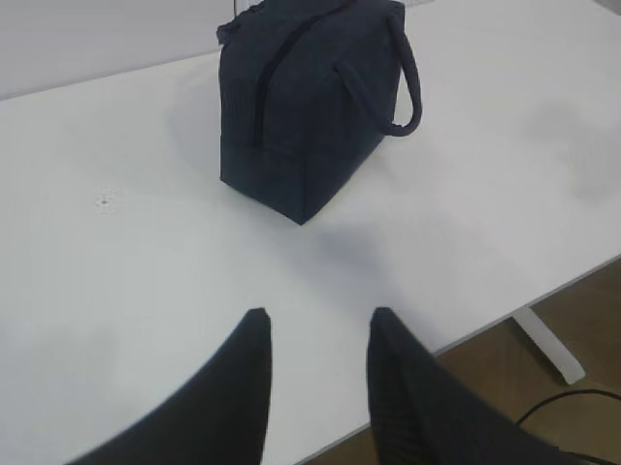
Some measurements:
Q1. What's the distance from my viewpoint to the surface at (x=435, y=176) (millimetres)? Answer in JSON.
A1. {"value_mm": 607}

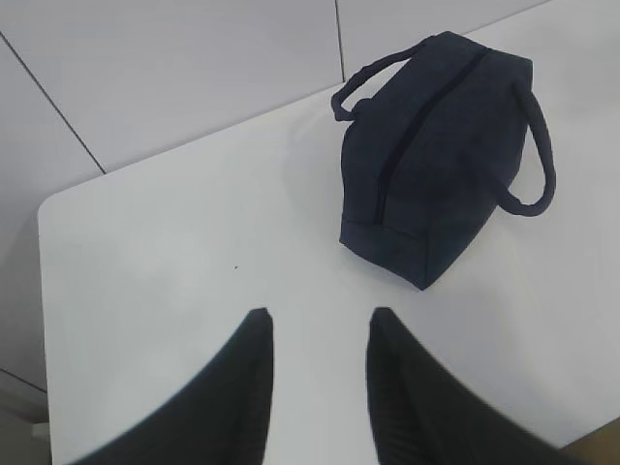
Q2. What's the distance from my viewpoint to the surface at (x=383, y=261) (millimetres)? Answer in JSON.
A2. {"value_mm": 544}

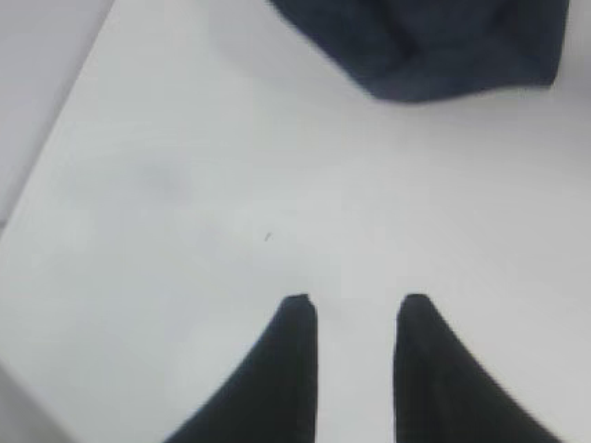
Q3. What's the distance from my viewpoint to the surface at (x=60, y=309) (millimetres)? Answer in JSON.
A3. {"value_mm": 643}

